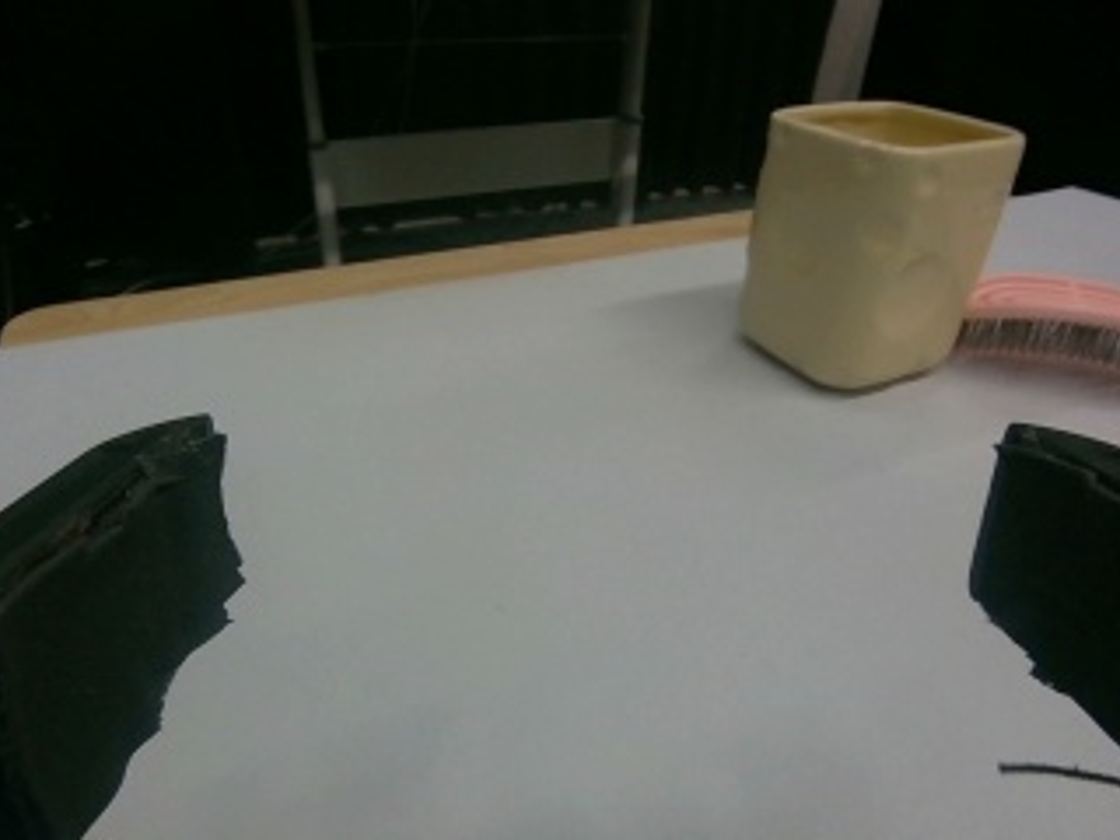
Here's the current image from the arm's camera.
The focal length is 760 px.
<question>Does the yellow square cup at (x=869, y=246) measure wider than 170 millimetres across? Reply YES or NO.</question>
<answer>NO</answer>
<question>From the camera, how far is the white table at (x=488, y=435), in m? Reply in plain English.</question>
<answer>From the viewpoint of this photo, the white table at (x=488, y=435) is 0.32 metres away.</answer>
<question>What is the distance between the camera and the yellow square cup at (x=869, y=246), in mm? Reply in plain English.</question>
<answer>Relative to the camera, the yellow square cup at (x=869, y=246) sits at a depth of 306 millimetres.</answer>
